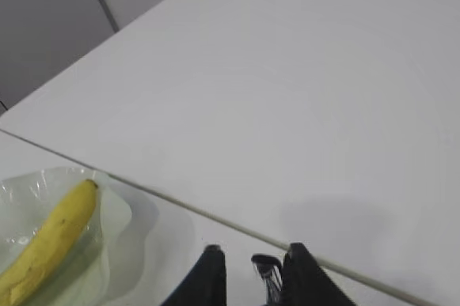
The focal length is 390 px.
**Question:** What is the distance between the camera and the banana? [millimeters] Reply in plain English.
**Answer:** Maybe 353 mm.

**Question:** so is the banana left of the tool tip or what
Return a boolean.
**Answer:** True

